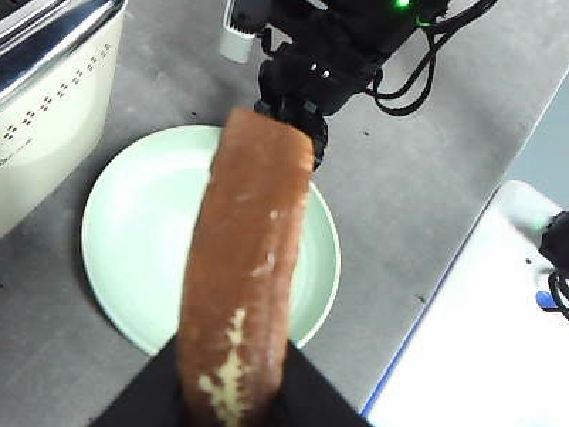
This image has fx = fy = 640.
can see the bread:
Yes
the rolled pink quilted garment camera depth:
Not in view
